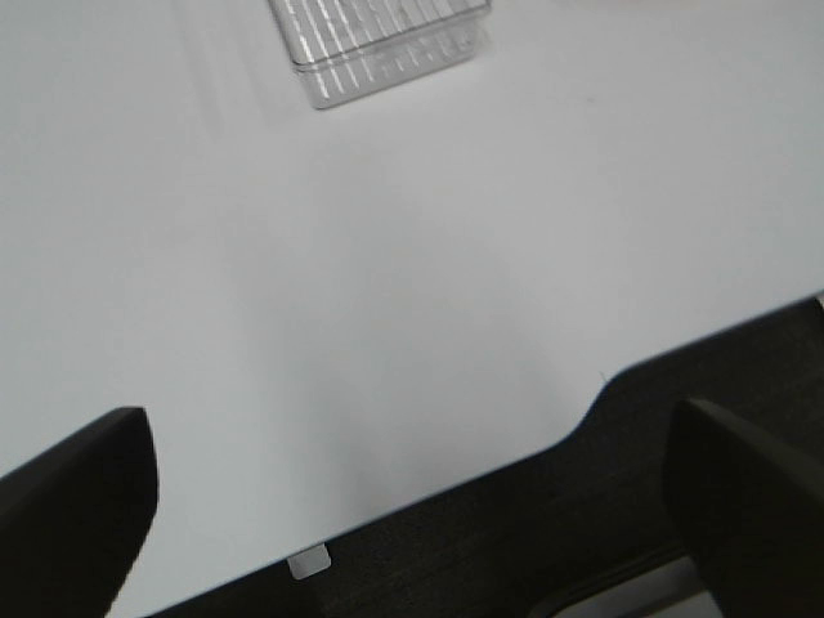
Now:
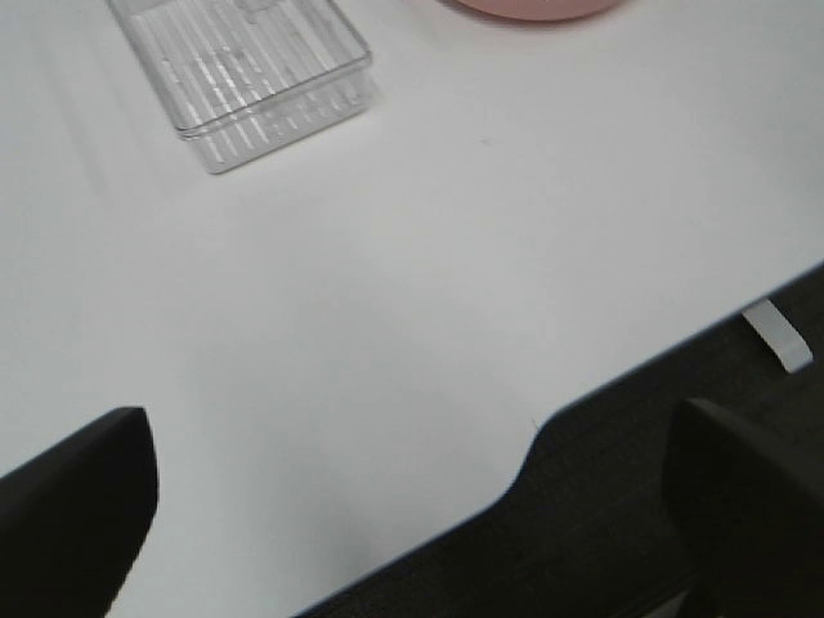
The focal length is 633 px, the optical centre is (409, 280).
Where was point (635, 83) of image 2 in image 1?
[749, 51]
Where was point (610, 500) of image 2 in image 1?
[648, 454]
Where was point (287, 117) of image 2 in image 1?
[396, 59]
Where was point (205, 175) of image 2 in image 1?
[309, 110]
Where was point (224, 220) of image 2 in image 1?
[328, 156]
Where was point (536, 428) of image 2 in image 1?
[604, 379]
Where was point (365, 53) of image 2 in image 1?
[484, 2]
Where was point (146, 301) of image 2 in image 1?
[254, 226]
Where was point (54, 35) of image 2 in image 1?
out of view
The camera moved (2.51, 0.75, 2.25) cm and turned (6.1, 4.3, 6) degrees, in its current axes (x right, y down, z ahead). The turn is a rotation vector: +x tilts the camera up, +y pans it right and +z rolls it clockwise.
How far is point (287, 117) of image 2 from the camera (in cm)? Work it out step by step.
In image 1: (396, 59)
Lens distortion: small
Corrected for the turn = (396, 59) rotated by (-6.1, -4.3, -6) degrees = (330, 136)
Disparity in x = 330 - 287 = 43 px
Pixels from centre = 330 - 409 = -79 px
Depth = (focal length · move right - pixels from centre · move ahead) / disparity = (633 · 2.51 - (-79) · 2.25) / 43 = (1588.83 - (-177.75)) / 43 = 1766.58 / 43 = 41.1 cm
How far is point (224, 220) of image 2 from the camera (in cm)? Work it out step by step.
In image 1: (328, 156)
Lens distortion: small
Corrected for the turn = (328, 156) rotated by (-6.1, -4.3, -6) degrees = (272, 235)
Disparity in x = 272 - 224 = 48 px
Pixels from centre = 272 - 409 = -137 px
Depth = (focal length · move right - pixels from centre · move ahead) / disparity = (633 · 2.51 - (-137) · 2.25) / 48 = (1588.83 - (-308.25)) / 48 = 1897.08 / 48 = 39.5 cm
